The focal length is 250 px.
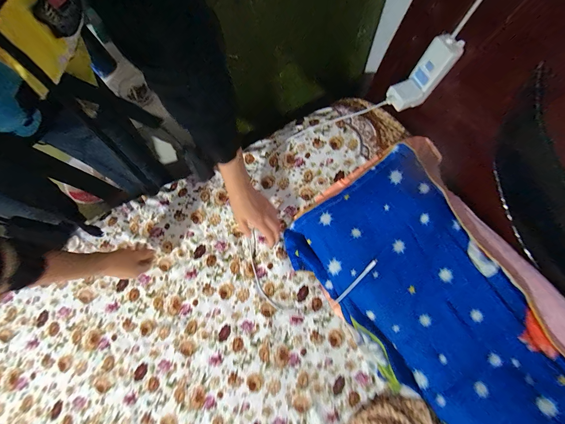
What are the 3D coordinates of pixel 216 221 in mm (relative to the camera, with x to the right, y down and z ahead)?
(-167, 24, 636)

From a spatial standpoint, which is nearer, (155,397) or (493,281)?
(493,281)

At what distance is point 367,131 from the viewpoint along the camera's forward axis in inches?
24.90

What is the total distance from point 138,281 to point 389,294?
0.569 meters

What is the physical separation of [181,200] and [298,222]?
307 millimetres

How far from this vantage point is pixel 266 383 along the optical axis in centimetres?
53.9

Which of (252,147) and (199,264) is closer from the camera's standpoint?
(199,264)

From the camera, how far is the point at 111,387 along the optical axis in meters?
0.546

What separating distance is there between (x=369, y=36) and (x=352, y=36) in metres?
0.049

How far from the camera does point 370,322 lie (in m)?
0.535

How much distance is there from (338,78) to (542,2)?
1.571 ft

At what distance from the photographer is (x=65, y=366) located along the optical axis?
0.564 metres

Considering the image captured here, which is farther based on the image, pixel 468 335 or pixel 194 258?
pixel 194 258

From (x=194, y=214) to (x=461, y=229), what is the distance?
0.595 meters

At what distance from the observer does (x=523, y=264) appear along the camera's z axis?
46.4 cm

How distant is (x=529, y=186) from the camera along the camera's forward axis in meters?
0.446

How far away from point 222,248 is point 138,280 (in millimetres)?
210

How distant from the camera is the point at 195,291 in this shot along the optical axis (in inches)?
23.42

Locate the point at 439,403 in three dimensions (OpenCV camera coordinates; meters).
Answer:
(0.288, 0.350, 0.461)

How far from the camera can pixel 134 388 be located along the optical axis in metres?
0.542

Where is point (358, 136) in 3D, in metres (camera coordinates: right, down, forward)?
(0.191, -0.191, 0.633)
